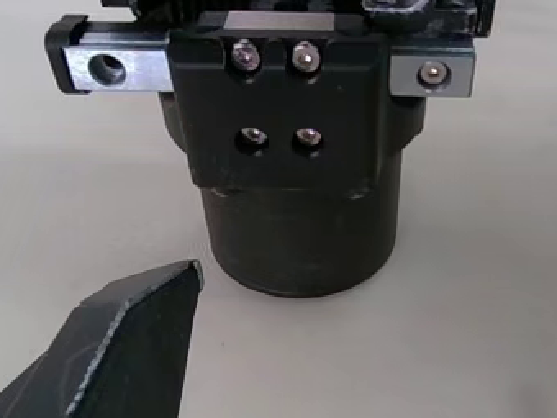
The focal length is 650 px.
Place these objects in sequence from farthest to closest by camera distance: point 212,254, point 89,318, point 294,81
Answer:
point 212,254, point 294,81, point 89,318

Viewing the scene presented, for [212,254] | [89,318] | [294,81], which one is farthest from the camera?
[212,254]

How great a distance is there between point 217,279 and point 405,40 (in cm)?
7.3

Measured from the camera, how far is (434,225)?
163 mm

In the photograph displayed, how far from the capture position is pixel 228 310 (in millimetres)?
147

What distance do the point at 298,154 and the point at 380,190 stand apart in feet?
0.092

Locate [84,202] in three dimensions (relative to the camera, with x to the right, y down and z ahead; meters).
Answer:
(-0.051, -0.002, 0.179)

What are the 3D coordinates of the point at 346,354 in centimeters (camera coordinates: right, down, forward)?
(1.4, 3.1, 13.5)

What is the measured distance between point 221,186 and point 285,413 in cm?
4.6

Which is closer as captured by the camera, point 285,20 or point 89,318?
point 89,318

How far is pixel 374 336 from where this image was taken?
0.451 feet

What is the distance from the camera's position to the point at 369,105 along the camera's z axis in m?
0.110

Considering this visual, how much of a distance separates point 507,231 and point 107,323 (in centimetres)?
11.6

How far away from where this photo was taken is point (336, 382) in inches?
5.09

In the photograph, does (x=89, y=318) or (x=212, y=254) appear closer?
(x=89, y=318)

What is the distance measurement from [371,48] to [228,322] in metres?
0.070

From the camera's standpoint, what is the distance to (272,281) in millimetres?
149

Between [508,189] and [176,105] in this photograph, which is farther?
[508,189]

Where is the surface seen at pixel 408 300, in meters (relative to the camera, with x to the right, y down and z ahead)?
(0.030, 0.021, 0.144)

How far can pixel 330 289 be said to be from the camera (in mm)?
152

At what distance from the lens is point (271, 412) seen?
0.411 ft

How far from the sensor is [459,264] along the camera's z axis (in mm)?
152
